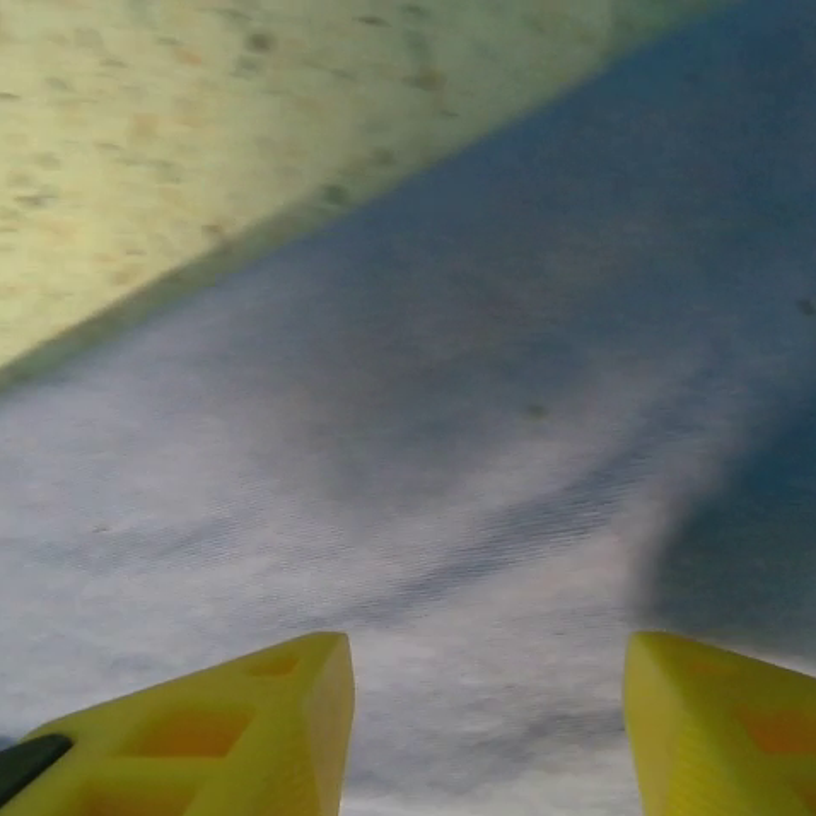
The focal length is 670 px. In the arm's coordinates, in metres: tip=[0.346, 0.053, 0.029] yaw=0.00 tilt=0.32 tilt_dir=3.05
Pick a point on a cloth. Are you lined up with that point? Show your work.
Cloth: pixel (612, 342)
Where the gripper would land: (521, 584)
Gap right in the image: about 0.011 m
Gap up in the image: about 0.043 m
Image right, in the arm's axes = (cos(yaw), sin(yaw)) = (cos(0.00), sin(0.00)) = (1.000, 0.000)
Image up, in the arm's axes = (-sin(yaw), cos(yaw)) = (0.000, 1.000)
Move = gap right * image right + gap up * image up = 0.011 * (1.000, 0.000) + 0.043 * (0.000, 1.000) = (0.011, 0.043) m
Target = tip + move = (0.346, 0.053) + (0.011, 0.043) = (0.357, 0.096) m
Length of the move = sqrt(0.011^2 + 0.043^2) = 0.044 m
Lined up (within 0.02 m)? 0.044 >= 0.02, so no
